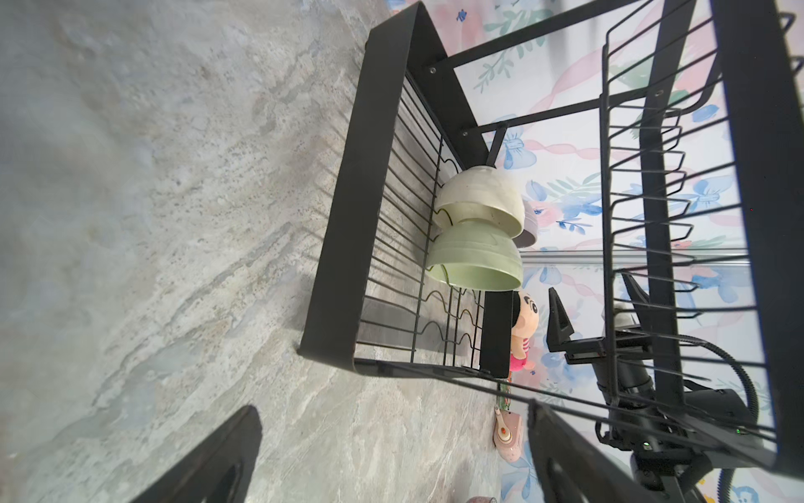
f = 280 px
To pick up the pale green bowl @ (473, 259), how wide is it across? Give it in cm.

9.7 cm, roughly.

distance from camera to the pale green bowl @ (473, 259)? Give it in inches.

It's about 11.3 in away.

